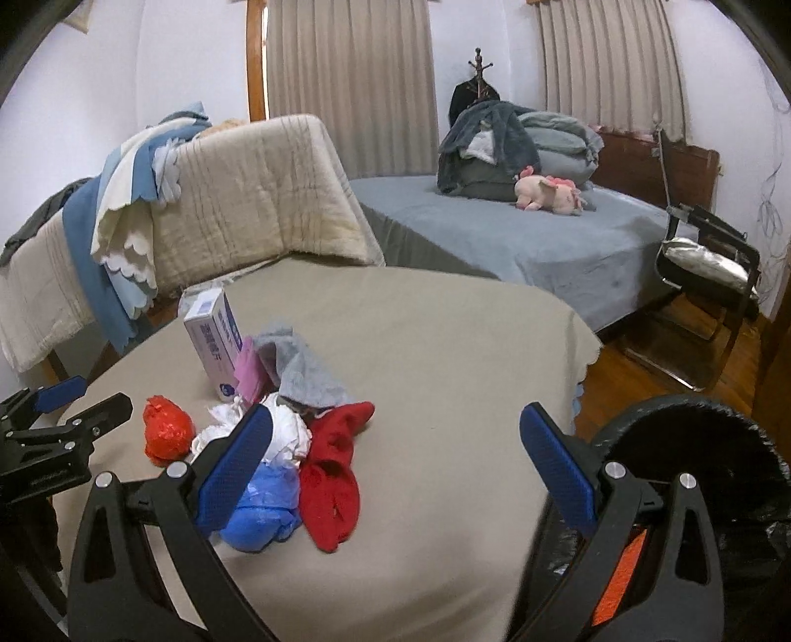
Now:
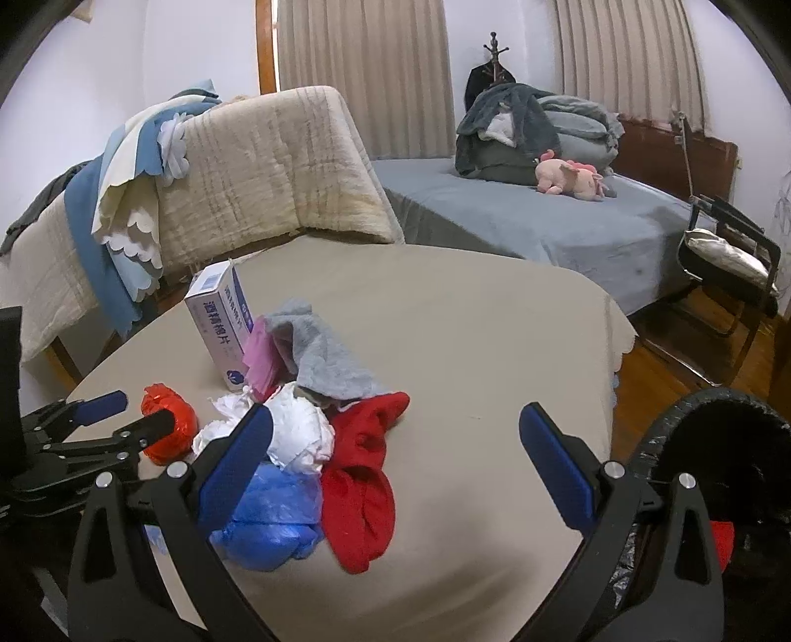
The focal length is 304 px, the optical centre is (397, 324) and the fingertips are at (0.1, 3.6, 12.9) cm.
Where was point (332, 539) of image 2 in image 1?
[308, 523]
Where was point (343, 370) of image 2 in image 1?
[318, 383]
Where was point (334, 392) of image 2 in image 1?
[310, 401]
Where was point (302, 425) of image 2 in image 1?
[283, 427]
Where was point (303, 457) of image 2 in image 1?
[284, 453]
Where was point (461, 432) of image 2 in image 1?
[421, 436]
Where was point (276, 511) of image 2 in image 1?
[261, 497]
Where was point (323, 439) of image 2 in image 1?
[300, 439]
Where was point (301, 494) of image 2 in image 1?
[282, 484]
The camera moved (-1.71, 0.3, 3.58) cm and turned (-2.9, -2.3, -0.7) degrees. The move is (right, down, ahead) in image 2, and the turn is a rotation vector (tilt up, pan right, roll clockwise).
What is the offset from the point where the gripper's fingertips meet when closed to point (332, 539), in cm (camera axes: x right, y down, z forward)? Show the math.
In image 1: (308, 523)
Lens distortion: noticeable, but triangulation still works here
Without the rotation = (308, 523) rotated by (2.9, 2.3, 0.7) degrees = (321, 499)
Shift in y = 499 - 539 = -40 px
Pixels from centre = 499 - 324 = 175 px
Depth = (focal length * move down - pixels from centre * move ahead) / shift = (304 * 0.3 - 175 * 3.58) / (-40) = (91.2 - 626.5) / (-40) = -535.3 / (-40) = 13.4 cm
Right of the camera ~ -3.6 cm
Down from the camera ~ 11.9 cm
Offset = (right, down, depth) - fingertips = (-3.6, 11.9, 13.4) - (0.1, 3.6, 12.9) = (-3.7, 8.3, 0.5) cm
Between the fingers? no
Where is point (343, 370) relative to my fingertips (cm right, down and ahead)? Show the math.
In image 1: (318, 383)
Lens distortion: too large to triangulate
Depth ~ 20.6 cm
Right of the camera = (x - centre x) * depth / focal length = (343 - 397) * 20.6 / 304 = -3.7 cm
Down from the camera = (y - centre y) * depth / focal length = (370 - 324) * 20.6 / 304 = 3.1 cm
Offset = (right, down, depth) - fingertips = (-3.7, 3.1, 20.6) - (0.1, 3.6, 12.9) = (-3.8, -0.5, 7.7) cm
Between the fingers? no
